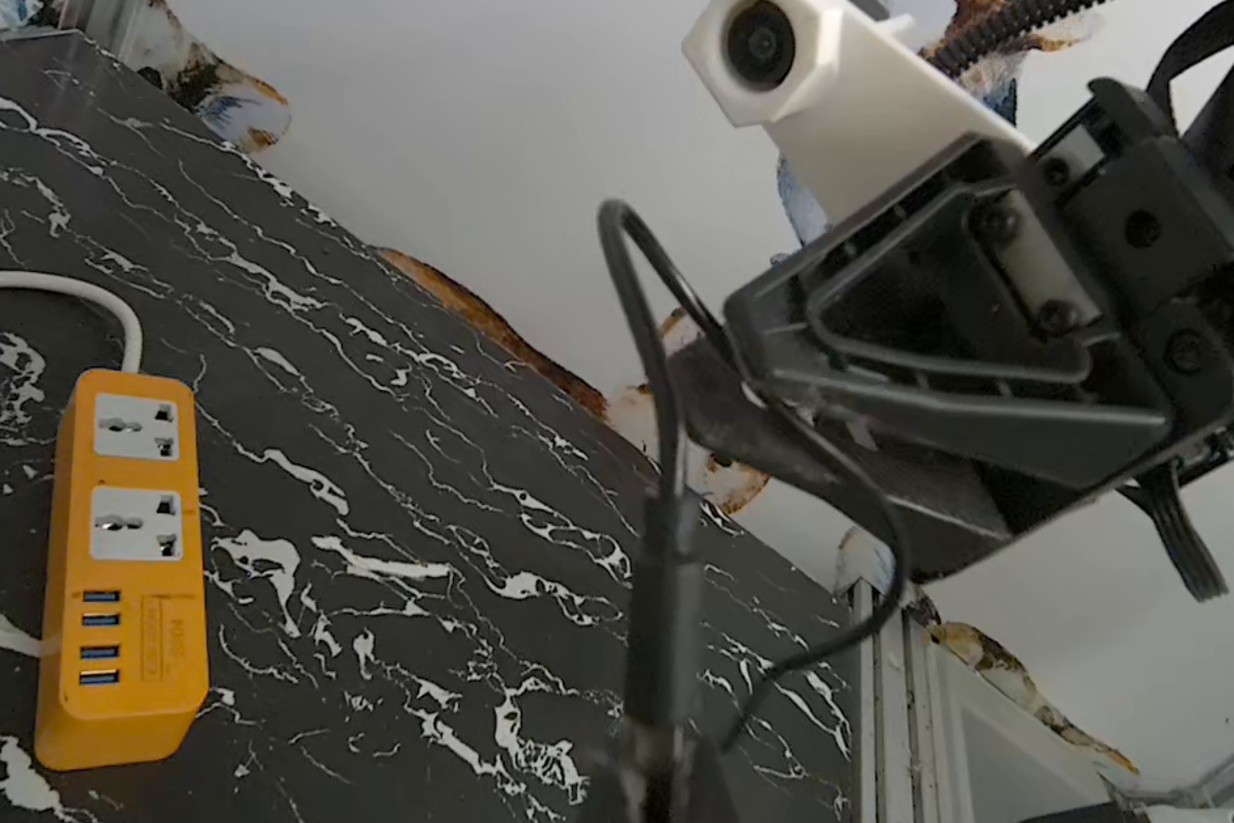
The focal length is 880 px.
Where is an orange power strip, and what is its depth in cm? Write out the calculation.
Location: (126, 571)
Opposite edges: (118, 764), (146, 376)
Apparent span = sqrt((146 - 118)^2 + (764 - 376)^2) = 389 px
Physical span ≈ 15.9 cm
Depth = focal length * physical span / apparent span = 880 * 15.9 / 389 = 36.0 cm
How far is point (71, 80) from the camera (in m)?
0.595
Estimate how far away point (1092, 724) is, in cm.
69.0
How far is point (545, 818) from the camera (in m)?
0.408
